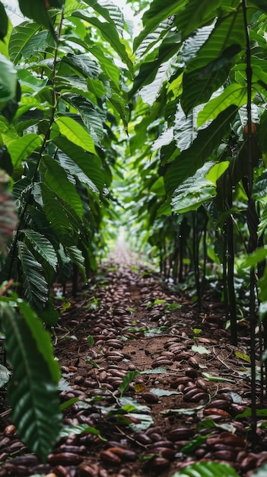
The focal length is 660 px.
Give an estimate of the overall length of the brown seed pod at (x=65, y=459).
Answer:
0.14 meters
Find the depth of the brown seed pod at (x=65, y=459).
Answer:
2.58 meters
